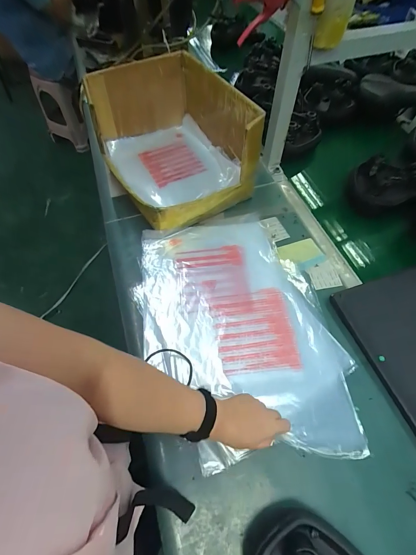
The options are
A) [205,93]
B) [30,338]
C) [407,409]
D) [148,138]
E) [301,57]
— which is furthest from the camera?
[148,138]

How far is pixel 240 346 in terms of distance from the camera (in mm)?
566

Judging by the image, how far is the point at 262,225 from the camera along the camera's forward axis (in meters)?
0.728

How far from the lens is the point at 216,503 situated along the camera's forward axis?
435mm

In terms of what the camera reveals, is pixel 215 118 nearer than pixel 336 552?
No

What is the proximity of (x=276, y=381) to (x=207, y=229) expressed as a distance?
0.396m

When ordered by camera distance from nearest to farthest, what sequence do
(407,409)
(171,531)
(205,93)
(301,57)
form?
(171,531) → (407,409) → (301,57) → (205,93)

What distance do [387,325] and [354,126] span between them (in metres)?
0.742

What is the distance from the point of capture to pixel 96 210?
178.0cm

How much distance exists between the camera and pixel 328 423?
485 millimetres

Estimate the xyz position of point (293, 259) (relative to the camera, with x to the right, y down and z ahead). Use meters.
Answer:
(0.210, -0.045, 0.682)

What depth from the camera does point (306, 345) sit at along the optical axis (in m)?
0.561

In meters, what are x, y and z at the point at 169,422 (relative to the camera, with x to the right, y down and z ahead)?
(-0.050, 0.187, 0.360)

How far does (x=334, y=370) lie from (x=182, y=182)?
23.95 inches

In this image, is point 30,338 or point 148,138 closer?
point 30,338

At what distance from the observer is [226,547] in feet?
1.336

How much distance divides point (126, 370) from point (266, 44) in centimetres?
132.2

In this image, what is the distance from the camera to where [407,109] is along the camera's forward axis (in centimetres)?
91.6

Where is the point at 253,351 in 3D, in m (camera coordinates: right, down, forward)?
(0.092, 0.149, 0.560)

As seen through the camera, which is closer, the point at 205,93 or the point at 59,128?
the point at 205,93

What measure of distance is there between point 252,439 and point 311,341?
0.758 feet

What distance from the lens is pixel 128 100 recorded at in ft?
2.858

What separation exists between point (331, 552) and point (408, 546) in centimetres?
13.3
